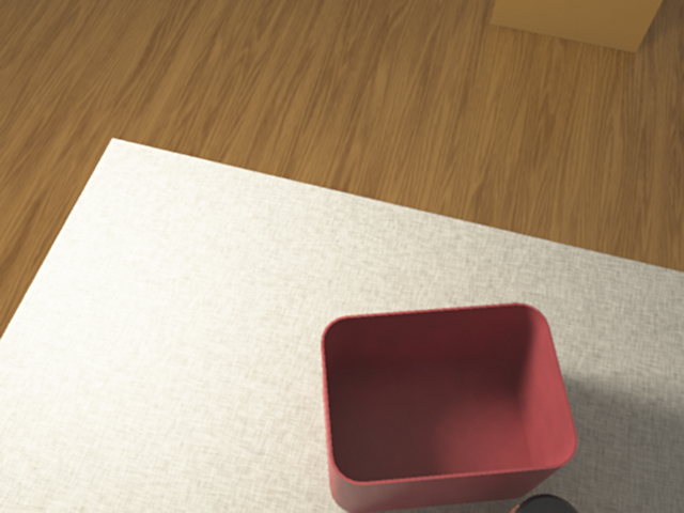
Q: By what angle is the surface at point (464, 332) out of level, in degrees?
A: 90
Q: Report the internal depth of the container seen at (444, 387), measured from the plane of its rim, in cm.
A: 14
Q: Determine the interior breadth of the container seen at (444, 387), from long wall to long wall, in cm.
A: 16
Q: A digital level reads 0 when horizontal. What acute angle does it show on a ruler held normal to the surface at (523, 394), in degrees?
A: 1
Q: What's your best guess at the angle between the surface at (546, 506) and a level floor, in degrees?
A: 0
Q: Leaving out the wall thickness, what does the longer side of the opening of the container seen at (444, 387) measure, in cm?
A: 22
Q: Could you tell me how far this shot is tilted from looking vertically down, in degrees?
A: 29
